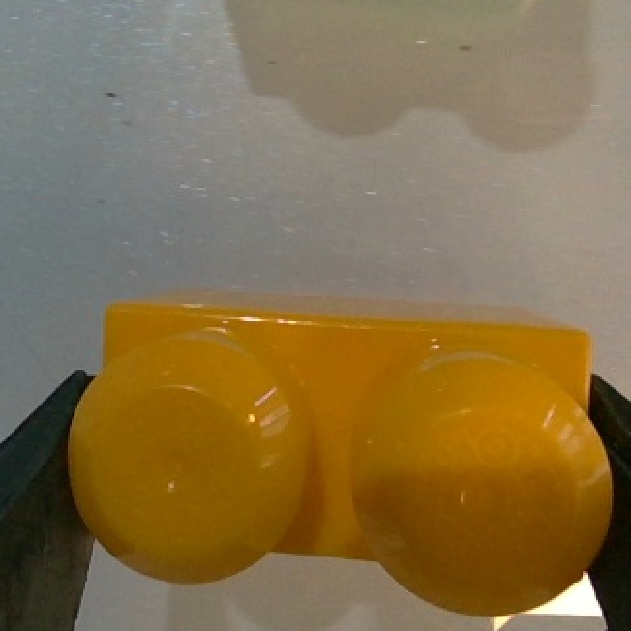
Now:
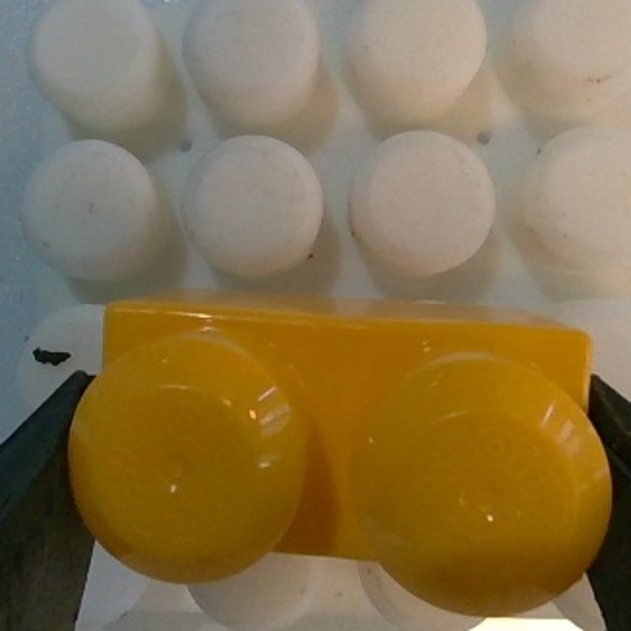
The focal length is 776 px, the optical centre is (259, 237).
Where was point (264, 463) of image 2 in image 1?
moved
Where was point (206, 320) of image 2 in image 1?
moved
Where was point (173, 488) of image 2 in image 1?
moved
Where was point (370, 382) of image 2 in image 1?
moved
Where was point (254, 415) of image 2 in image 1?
moved
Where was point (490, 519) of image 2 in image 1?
moved
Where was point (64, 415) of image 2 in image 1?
on the gripper
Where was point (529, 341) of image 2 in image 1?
moved
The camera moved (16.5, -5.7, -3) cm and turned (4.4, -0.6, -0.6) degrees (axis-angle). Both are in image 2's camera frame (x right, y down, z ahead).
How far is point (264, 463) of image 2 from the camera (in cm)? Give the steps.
In image 1: it moved, so can't triangulate
Estimated depth ~ 7.9 cm
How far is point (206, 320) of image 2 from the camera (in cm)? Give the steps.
In image 1: it moved, so can't triangulate
Estimated depth ~ 9.4 cm
